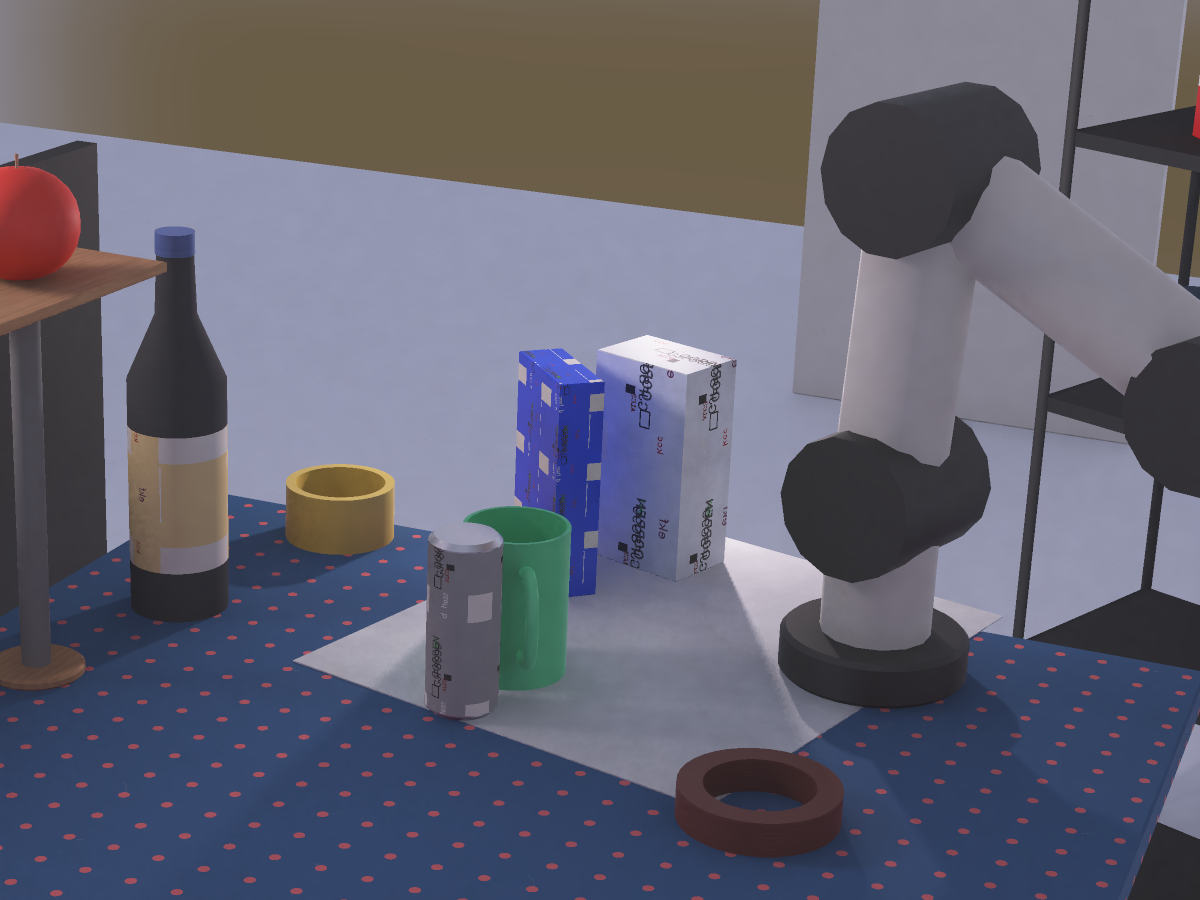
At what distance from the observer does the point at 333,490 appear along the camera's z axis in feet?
6.953

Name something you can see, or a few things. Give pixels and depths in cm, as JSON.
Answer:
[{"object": "box", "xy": [562, 451], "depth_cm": 193.6}, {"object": "bottle", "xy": [177, 452], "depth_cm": 185.7}]

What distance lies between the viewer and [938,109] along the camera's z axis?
5.514 feet

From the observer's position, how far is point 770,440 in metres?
4.804

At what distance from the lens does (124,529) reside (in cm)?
420.3

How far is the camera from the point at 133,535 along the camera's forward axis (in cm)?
189.6

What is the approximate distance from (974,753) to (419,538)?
565mm

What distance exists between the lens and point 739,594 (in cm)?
200.1

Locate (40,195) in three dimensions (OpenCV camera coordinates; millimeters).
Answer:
(-382, -174, 1678)

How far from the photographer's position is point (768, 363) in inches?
208.62

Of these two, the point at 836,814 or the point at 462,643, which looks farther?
the point at 462,643

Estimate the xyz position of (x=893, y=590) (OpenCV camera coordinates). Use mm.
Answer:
(215, 103, 1801)

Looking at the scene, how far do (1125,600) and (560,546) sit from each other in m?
1.567

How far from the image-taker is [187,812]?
5.269 ft

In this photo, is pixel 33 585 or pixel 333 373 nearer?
pixel 33 585

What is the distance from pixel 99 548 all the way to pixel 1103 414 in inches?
48.25

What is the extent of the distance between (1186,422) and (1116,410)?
1225 mm

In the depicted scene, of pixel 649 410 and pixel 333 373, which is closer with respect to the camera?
pixel 649 410
